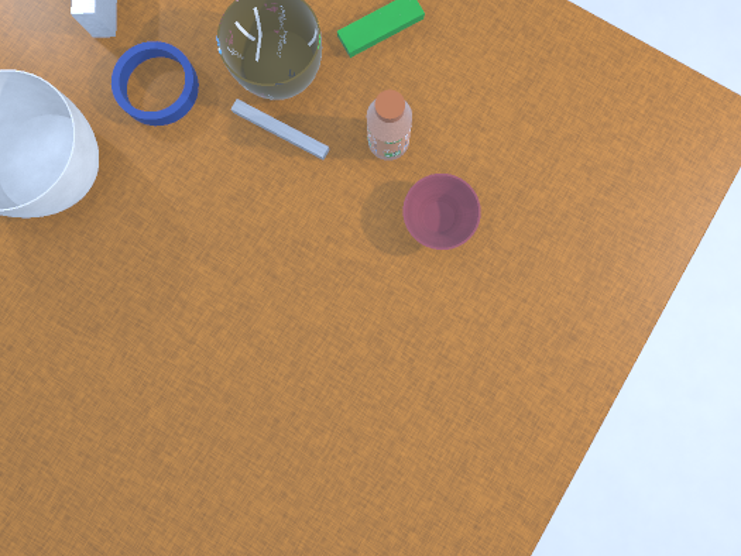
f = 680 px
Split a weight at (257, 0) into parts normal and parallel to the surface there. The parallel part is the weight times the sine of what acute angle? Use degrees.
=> 87
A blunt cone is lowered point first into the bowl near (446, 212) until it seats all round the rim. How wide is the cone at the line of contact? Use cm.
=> 8.0
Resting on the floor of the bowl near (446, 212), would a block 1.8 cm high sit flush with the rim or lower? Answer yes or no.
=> Yes
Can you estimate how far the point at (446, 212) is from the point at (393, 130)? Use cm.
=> 13.2
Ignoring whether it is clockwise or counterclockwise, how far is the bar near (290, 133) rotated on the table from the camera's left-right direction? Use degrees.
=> 28
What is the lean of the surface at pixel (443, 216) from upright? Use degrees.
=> 90
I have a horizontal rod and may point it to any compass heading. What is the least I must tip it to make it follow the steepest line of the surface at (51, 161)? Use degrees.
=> 0
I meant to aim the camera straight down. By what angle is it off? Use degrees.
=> 5
